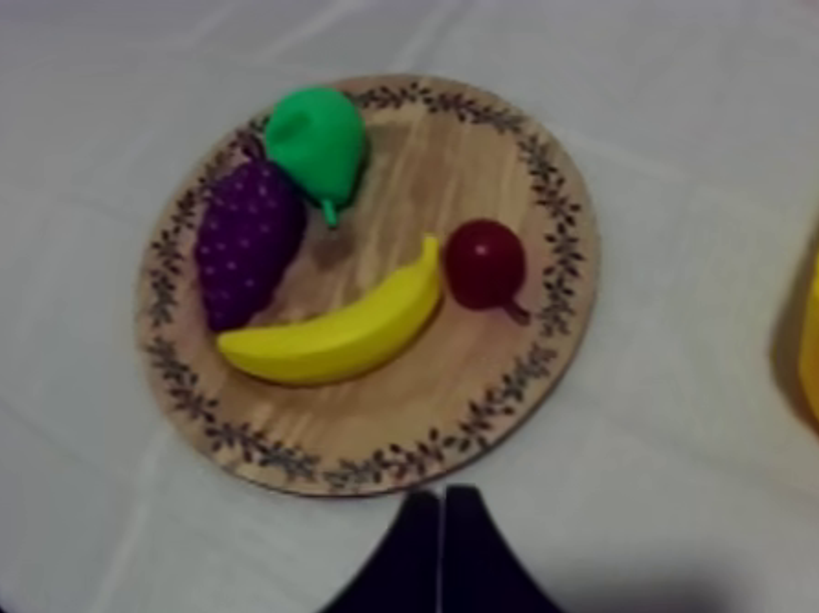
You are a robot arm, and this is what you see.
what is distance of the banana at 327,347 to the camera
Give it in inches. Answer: 15.5 inches
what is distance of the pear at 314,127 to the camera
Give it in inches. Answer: 17.1 inches
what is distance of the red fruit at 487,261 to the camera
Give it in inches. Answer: 15.6 inches
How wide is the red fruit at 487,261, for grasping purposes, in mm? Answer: 46 millimetres
